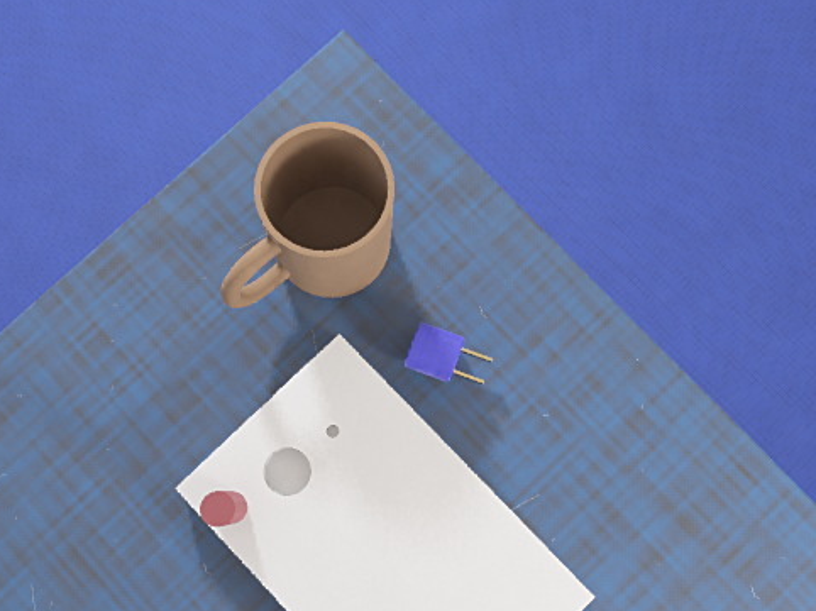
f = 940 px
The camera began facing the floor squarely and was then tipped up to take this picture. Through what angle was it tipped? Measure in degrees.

approx. 12 deg

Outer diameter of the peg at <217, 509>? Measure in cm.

approx. 1.7 centimeters

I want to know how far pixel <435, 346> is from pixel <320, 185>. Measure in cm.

approx. 11.4 centimeters

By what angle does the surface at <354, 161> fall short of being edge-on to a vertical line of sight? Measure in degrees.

approx. 0 deg

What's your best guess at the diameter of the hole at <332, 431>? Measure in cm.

approx. 0.7 centimeters

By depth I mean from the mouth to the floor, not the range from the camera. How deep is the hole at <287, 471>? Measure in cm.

approx. 1.4 centimeters

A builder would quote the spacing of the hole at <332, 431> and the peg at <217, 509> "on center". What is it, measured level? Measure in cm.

approx. 6.6 centimeters

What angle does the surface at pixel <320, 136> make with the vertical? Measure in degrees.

approx. 1 deg

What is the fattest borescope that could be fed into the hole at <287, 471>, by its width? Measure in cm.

approx. 2.5 centimeters

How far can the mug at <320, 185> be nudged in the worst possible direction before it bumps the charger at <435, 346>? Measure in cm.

approx. 3.7 centimeters

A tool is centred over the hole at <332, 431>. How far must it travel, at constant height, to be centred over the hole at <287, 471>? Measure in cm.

approx. 3.2 centimeters

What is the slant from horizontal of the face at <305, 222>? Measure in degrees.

approx. 0 deg

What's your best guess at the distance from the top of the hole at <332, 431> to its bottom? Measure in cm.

approx. 0.6 centimeters

